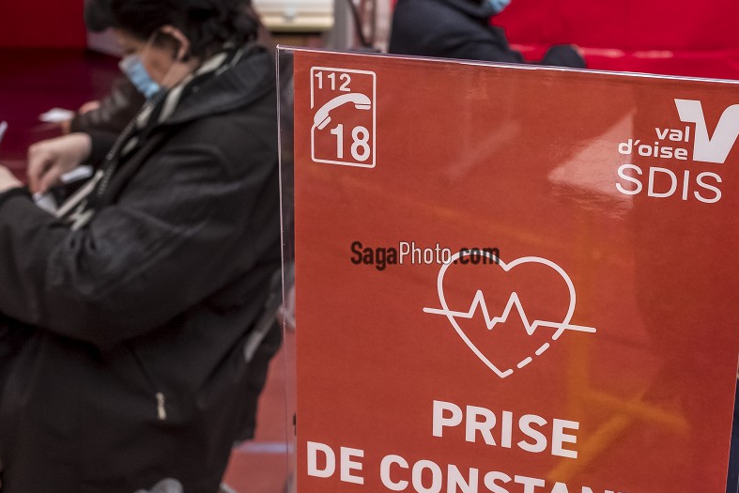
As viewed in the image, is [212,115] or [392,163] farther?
[212,115]

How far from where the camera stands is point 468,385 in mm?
817

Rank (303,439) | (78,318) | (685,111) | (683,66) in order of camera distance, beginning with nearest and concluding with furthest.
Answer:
(685,111) → (303,439) → (78,318) → (683,66)

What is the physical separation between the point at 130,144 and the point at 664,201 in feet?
5.73

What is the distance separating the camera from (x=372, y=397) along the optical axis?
84 centimetres

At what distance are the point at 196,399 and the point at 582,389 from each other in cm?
159

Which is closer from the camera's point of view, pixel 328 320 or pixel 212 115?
pixel 328 320

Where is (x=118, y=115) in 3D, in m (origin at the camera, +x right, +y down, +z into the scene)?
(-0.67, -0.35, 3.26)

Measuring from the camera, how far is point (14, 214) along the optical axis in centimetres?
228

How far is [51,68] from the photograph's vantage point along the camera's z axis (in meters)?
7.12

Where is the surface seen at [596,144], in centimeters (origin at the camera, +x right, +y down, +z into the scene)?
(14, -6, 74)

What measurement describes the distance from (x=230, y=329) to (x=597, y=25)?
346 cm

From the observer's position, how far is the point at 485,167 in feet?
2.52

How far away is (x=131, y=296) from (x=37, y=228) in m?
0.24

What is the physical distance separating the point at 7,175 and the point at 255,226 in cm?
51

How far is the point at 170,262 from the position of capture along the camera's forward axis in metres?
2.19

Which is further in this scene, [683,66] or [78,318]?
[683,66]

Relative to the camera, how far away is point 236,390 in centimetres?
240

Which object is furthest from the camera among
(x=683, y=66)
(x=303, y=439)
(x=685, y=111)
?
(x=683, y=66)

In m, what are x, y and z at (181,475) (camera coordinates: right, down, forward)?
(-0.36, 0.45, 2.36)

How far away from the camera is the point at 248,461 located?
3360 millimetres

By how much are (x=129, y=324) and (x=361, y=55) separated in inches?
59.9

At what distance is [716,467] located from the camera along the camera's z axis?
30.7 inches
